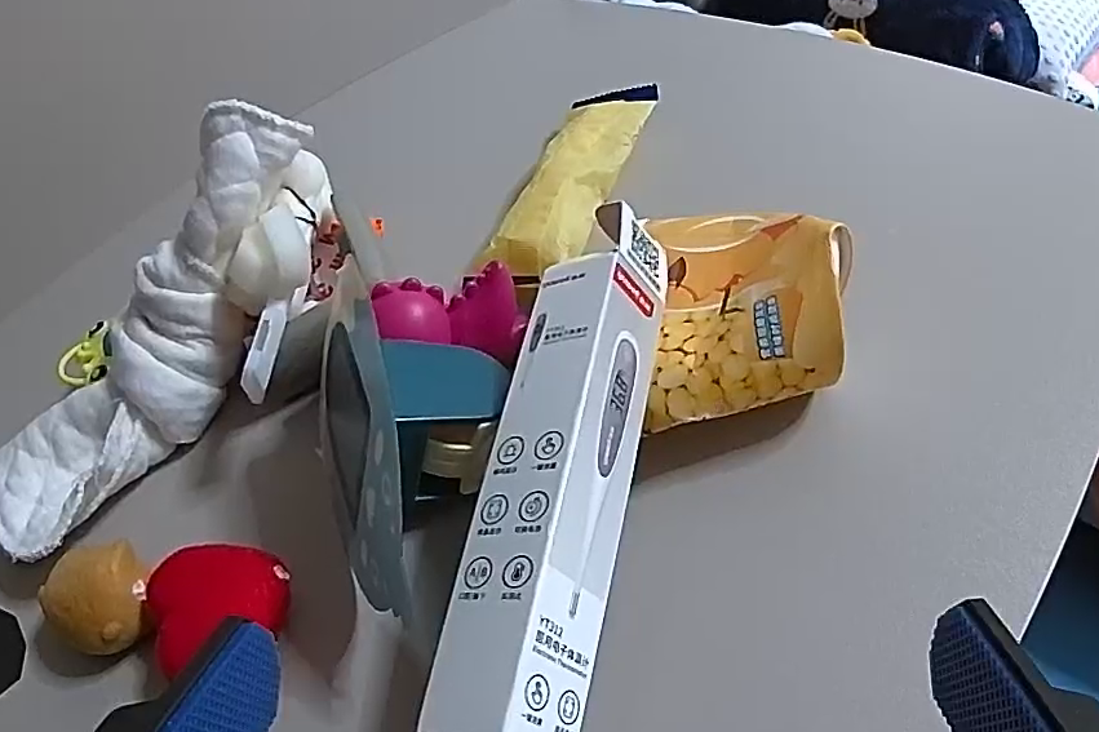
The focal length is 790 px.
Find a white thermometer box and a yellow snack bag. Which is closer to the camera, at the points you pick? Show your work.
White thermometer box: at (509, 681), depth ≈ 15.9 cm
Yellow snack bag: at (753, 313), depth ≈ 22.0 cm
Depths: 15.9 < 22.0
Answer: white thermometer box
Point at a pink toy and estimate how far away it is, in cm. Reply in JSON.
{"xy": [481, 319], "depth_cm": 25.6}
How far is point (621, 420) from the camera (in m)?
0.208
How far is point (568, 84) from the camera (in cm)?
44.0
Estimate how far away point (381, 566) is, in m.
0.187
